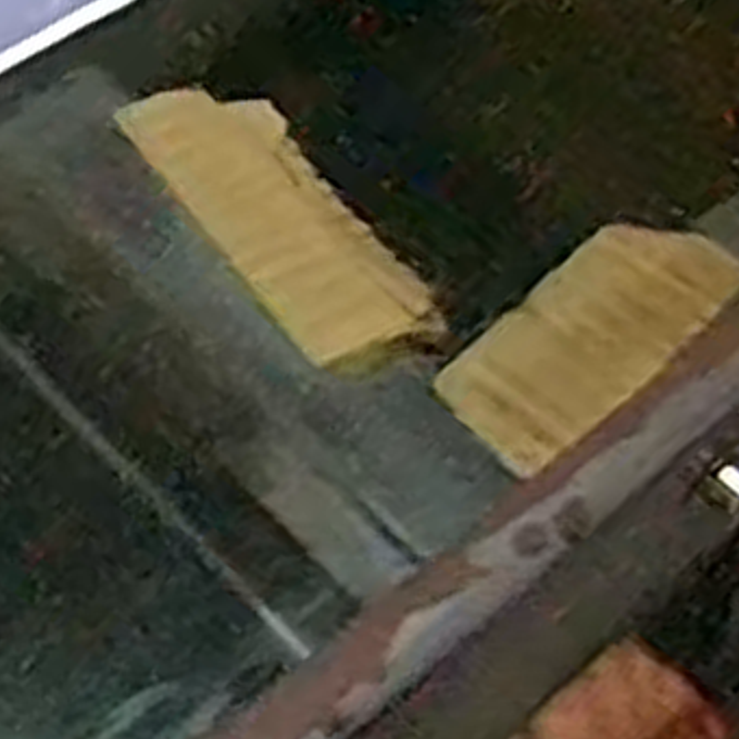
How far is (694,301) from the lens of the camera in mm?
414

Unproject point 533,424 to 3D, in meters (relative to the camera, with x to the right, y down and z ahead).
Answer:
(0.038, 0.013, 0.395)

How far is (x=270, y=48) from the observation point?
565 millimetres

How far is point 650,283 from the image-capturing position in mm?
417

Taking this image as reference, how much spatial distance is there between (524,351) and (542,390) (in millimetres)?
12

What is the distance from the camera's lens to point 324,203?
430 millimetres

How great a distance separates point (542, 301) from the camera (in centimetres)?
41.7

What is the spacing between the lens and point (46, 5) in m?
0.460

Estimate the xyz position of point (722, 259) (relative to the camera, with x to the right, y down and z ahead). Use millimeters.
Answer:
(86, -27, 420)

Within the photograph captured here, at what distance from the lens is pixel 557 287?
41.8 cm

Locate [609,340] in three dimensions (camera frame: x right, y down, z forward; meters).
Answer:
(0.057, -0.007, 0.409)

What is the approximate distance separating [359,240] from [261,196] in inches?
1.08

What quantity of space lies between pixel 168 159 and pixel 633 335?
0.124 m

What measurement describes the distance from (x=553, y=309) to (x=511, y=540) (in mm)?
75

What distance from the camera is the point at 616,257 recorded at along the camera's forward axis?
421 millimetres

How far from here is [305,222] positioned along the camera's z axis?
42.4 cm
